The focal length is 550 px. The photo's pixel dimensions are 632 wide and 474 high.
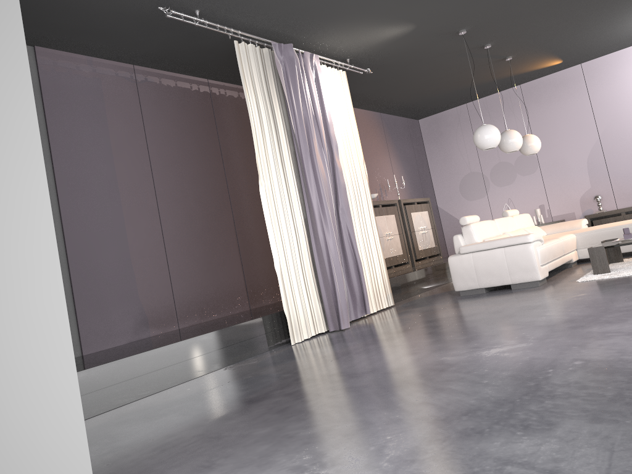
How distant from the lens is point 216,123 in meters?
6.32

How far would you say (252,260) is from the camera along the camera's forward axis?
20.7ft

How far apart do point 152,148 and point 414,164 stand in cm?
583

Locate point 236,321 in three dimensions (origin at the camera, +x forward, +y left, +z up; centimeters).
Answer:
(490, 71, -100)

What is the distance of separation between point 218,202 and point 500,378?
4.17 metres

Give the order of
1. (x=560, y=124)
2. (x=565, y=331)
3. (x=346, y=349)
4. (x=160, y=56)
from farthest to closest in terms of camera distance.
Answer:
1. (x=560, y=124)
2. (x=160, y=56)
3. (x=346, y=349)
4. (x=565, y=331)

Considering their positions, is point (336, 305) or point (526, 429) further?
point (336, 305)

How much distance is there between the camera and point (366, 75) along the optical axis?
291 inches

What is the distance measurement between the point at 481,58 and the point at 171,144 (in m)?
4.52

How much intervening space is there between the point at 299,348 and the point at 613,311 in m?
2.37

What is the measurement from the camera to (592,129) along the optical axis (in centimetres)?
892

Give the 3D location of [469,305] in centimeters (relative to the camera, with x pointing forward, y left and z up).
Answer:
(510, -143, -89)

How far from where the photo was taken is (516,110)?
31.6 ft

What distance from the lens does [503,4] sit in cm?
591

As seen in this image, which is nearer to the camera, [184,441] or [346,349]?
[184,441]

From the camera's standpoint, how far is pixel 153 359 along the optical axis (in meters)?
3.88

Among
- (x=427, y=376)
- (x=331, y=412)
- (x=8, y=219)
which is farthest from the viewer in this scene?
(x=427, y=376)

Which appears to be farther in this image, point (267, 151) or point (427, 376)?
point (267, 151)

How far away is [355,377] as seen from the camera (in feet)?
10.2

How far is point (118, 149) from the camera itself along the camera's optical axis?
5.21m

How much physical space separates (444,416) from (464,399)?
202mm

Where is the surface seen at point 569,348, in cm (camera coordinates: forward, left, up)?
(279, -129, -71)

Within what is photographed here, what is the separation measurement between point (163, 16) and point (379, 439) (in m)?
4.00
